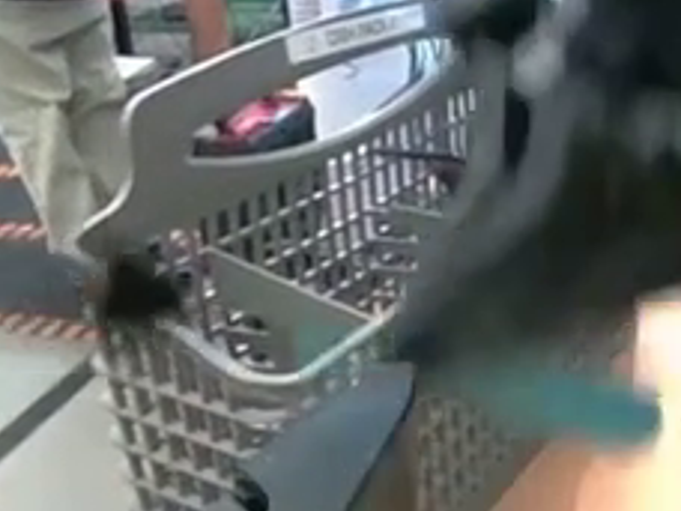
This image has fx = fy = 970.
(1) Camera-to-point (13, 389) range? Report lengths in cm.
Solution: 229.6 centimeters
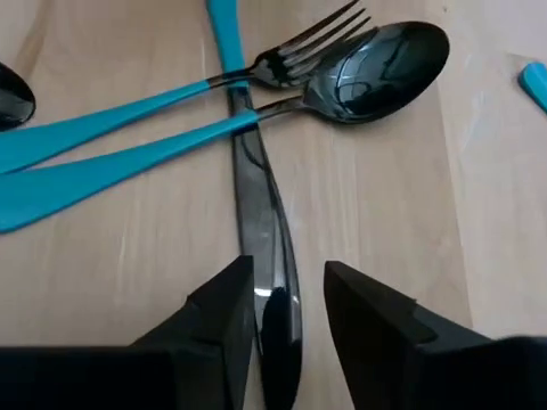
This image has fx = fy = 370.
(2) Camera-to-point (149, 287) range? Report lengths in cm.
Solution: 12.9 centimeters
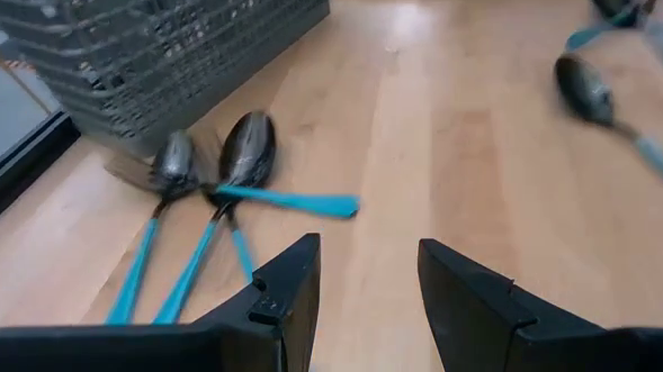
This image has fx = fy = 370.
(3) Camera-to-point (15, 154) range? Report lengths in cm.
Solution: 28.9 centimeters
